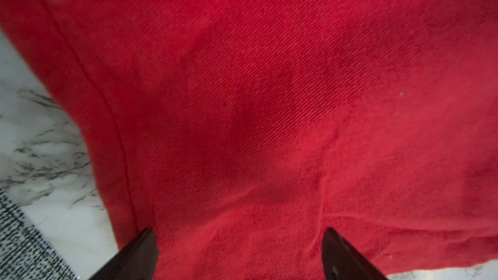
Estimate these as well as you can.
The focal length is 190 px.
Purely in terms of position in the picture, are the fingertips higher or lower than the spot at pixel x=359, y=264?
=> In the picture, the fingertips appear higher than the spot at pixel x=359, y=264.
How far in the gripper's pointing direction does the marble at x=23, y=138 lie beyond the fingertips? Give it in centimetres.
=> Around 2.0 cm to go.
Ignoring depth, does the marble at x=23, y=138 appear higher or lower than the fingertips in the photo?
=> In the photo, the marble at x=23, y=138 appears higher than the fingertips.
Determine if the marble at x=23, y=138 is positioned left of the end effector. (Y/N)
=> Y.
